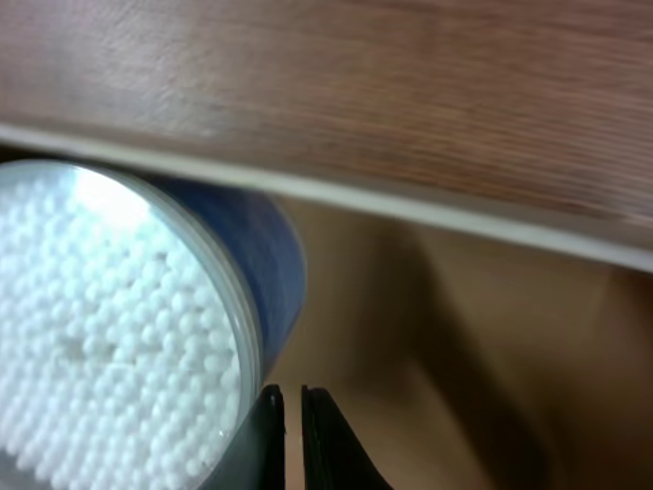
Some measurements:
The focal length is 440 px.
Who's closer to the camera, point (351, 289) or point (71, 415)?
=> Point (71, 415).
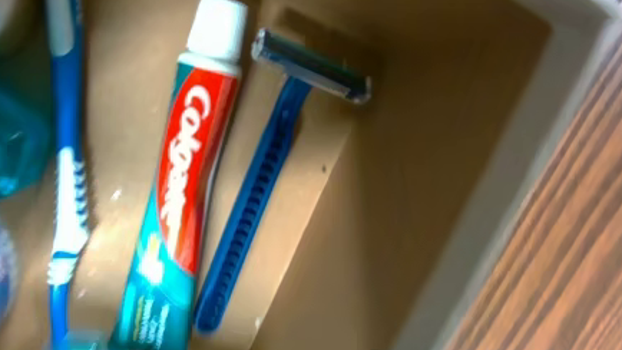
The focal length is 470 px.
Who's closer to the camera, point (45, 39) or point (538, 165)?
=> Point (538, 165).
